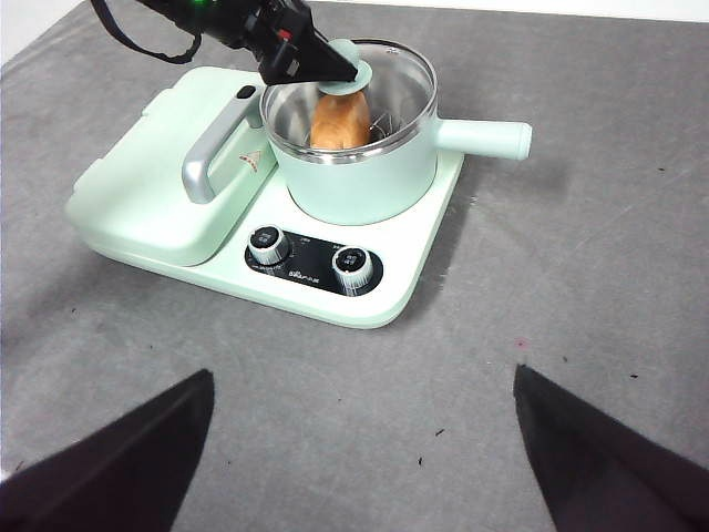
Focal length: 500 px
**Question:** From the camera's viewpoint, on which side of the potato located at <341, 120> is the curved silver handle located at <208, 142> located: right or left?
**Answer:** left

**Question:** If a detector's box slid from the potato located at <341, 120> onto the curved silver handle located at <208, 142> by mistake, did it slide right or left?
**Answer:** left

